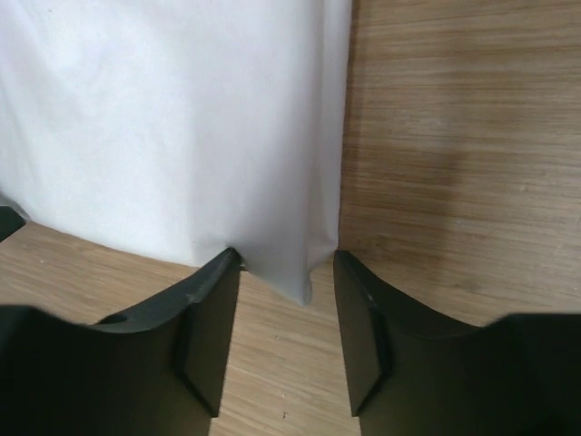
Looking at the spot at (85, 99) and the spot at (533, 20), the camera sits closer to the spot at (533, 20).
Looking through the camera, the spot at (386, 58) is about 5 inches away.
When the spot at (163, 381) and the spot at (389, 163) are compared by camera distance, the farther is the spot at (389, 163).
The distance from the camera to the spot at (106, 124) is 6 inches.
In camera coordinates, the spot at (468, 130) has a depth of 5 inches.
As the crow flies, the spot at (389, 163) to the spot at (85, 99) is 5 inches.
